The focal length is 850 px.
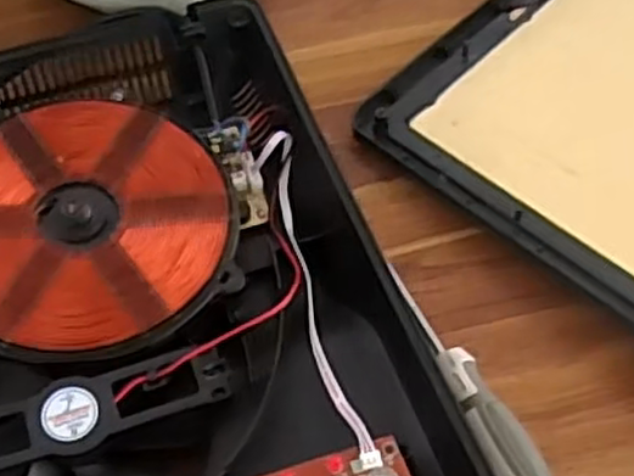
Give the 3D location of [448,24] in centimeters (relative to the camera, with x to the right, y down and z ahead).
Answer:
(8.5, -13.9, 57.5)

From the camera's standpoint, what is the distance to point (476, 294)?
471 mm

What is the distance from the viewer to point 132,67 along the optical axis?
526 millimetres

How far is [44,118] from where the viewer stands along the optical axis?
459 mm

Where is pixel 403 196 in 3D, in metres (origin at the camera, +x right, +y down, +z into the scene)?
(0.049, -0.023, 0.498)

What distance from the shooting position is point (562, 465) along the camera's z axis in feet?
1.376

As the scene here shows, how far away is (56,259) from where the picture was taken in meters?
0.411

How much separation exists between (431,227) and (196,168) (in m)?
0.136

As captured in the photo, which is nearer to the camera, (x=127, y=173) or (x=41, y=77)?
(x=127, y=173)

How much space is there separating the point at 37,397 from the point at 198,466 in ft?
0.263

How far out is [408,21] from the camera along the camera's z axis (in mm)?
583

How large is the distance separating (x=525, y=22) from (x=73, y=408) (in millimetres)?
373

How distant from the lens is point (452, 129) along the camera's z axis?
52.0 cm

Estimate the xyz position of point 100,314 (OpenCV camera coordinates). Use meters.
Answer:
(-0.103, 0.036, 0.396)

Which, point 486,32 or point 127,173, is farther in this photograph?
point 486,32

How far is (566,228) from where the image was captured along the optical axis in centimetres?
47.1

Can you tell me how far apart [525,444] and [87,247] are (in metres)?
0.228

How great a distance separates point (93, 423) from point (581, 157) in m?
0.302

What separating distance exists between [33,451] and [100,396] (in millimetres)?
37

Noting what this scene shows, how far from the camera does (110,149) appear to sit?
45.3cm
